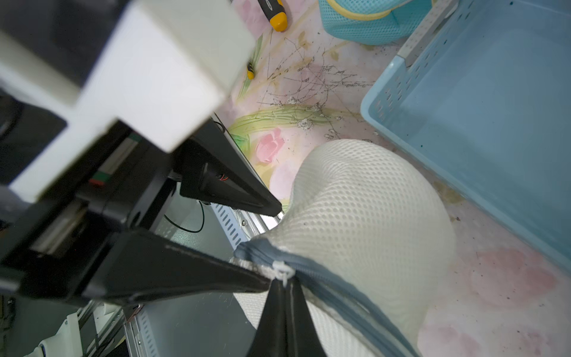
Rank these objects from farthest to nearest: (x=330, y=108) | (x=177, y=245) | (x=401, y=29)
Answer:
(x=330, y=108) > (x=401, y=29) > (x=177, y=245)

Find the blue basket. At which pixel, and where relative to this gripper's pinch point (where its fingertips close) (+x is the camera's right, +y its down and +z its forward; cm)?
(494,108), offset (23.8, -12.0, 12.9)

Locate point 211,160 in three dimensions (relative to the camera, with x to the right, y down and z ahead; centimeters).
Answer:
(-4.4, -0.8, 12.2)

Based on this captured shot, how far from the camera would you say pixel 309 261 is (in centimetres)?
9.6

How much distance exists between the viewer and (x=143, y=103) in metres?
0.04

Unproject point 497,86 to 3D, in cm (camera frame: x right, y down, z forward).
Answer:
(24.3, -9.3, 22.5)

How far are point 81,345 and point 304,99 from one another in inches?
37.45

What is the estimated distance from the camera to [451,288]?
23.1 centimetres

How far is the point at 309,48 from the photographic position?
0.35 metres

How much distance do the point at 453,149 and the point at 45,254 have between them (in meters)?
0.34

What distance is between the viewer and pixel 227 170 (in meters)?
0.12

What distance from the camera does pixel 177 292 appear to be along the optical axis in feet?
0.29

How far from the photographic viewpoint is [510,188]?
8.37 inches

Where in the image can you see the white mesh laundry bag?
(364, 216)

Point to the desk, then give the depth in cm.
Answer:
(509, 278), 20.9 cm

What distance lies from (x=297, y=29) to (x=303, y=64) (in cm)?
6.9

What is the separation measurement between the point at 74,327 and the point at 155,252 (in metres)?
0.93

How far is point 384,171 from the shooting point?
133 mm

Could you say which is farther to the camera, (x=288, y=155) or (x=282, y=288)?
(x=288, y=155)

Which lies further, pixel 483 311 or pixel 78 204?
pixel 483 311
